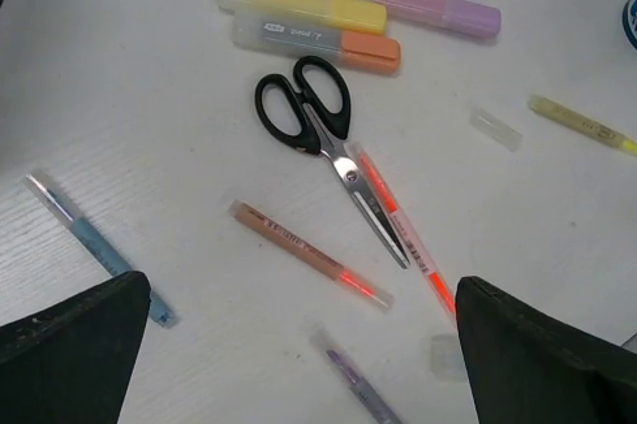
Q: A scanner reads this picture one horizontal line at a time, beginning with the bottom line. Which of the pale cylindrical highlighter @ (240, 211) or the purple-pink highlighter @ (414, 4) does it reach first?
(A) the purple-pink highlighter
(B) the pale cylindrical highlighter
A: (B) the pale cylindrical highlighter
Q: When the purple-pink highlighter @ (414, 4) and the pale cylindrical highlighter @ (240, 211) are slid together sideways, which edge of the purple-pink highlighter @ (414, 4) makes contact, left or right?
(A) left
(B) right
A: (A) left
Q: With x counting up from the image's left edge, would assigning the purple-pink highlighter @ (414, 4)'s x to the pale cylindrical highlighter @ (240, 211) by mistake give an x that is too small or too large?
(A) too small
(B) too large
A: (B) too large
